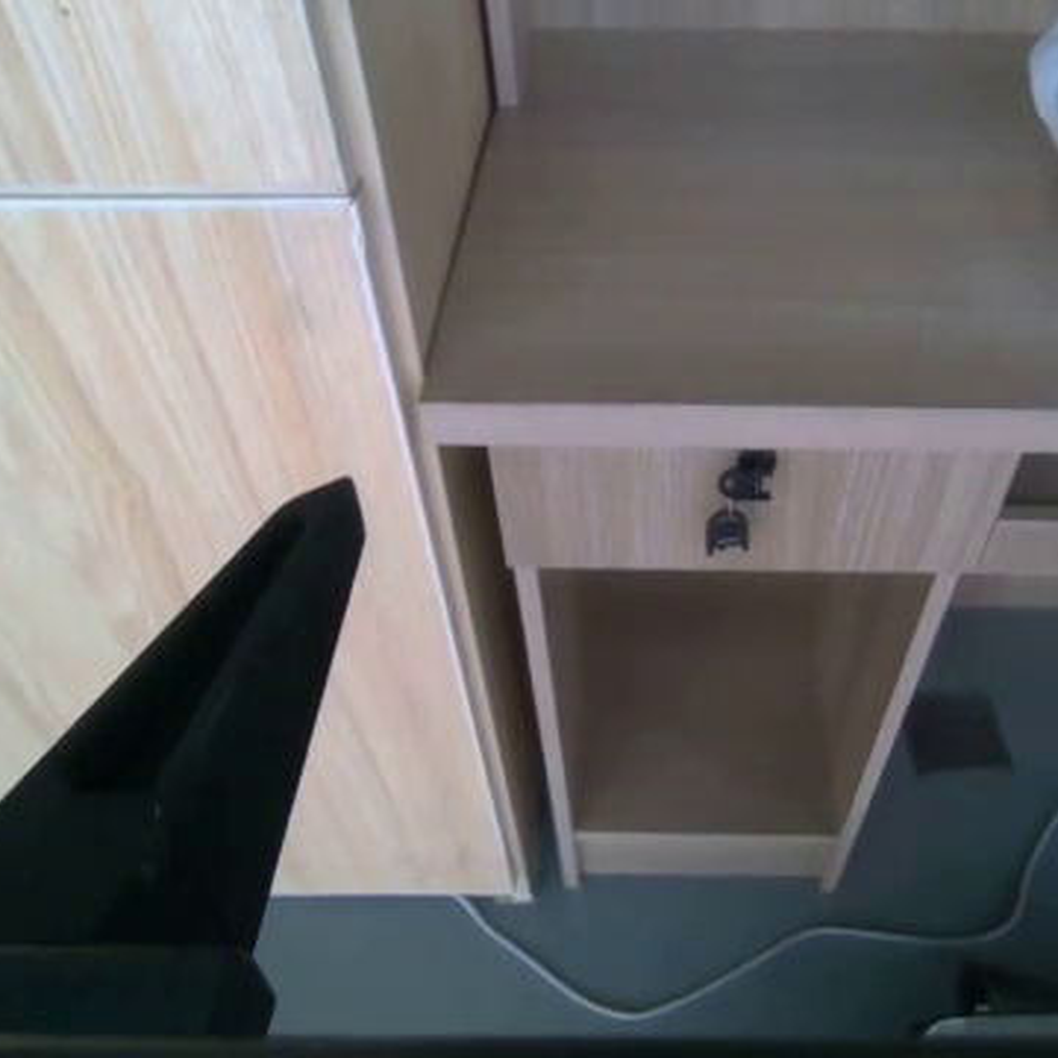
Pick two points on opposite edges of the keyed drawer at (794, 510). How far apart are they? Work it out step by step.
Real size ≈ 28.8 cm
Edges: (500, 507), (994, 513)
Size in pixels = √((994 − 500)² + (513 − 507)²) = 494 px
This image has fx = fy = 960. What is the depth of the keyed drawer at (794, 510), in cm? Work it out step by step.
Distance = focal length × real size / size in pixels = 960 × 28.8 / 494 = 56.0 cm
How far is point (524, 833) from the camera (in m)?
0.891
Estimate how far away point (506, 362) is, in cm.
50.6
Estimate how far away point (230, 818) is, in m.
0.093
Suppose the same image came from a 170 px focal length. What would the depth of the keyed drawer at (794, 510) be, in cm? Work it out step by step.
Distance = focal length × real size / size in pixels = 170 × 28.8 / 494 = 9.9 cm
